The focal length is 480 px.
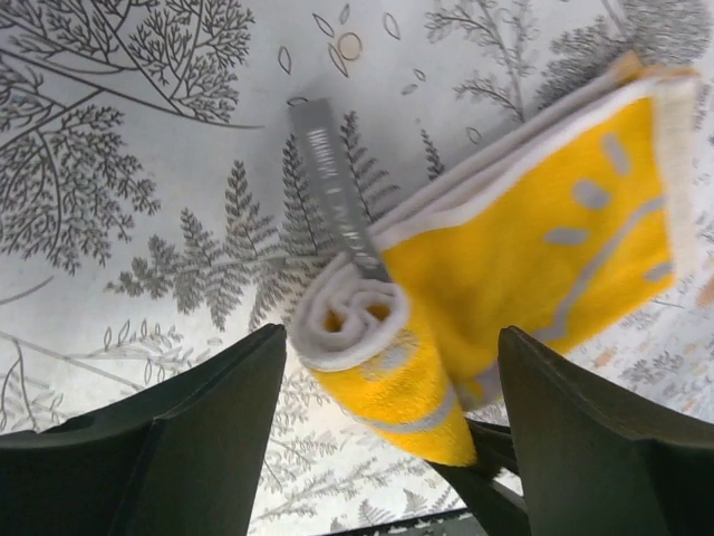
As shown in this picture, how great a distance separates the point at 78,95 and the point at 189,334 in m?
0.081

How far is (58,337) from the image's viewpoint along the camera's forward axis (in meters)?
0.150

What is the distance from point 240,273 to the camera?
16.4 cm

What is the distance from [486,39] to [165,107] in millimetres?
101

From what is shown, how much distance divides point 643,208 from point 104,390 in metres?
0.245

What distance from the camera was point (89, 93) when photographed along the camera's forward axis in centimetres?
12.0

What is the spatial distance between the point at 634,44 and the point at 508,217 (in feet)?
0.279

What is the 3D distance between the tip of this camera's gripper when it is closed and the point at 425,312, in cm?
4.6

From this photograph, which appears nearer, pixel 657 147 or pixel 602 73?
pixel 602 73

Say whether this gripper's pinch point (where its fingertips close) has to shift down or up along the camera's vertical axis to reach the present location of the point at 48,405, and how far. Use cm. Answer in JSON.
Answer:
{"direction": "down", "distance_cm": 2.3}

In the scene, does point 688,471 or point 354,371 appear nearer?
point 688,471

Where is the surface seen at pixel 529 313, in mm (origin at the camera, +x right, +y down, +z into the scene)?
(84, 22, 227)

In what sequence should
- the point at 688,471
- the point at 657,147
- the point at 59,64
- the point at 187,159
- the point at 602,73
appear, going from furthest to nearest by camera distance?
the point at 657,147, the point at 602,73, the point at 187,159, the point at 59,64, the point at 688,471

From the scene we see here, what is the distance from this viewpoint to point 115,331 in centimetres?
15.6

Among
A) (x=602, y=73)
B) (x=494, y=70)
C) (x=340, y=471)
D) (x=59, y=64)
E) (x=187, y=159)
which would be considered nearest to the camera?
(x=59, y=64)

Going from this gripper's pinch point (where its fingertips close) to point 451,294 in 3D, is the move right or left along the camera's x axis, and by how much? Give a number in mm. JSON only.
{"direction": "right", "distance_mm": 28}

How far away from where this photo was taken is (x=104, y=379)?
0.164 metres

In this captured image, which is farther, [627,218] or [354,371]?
[627,218]

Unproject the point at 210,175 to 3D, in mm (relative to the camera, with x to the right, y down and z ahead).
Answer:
(-42, -26, 142)

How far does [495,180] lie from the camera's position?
0.178m

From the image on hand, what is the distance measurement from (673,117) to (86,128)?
0.226 metres

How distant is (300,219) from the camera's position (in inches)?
6.39

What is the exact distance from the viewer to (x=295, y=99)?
140 mm

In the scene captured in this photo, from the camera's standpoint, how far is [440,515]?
34.6 centimetres

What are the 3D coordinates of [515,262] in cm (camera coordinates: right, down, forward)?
(7.0, -0.2, 20.5)

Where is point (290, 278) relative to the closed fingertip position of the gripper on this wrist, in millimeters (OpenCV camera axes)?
(-34, -17, 25)

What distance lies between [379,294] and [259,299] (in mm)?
45
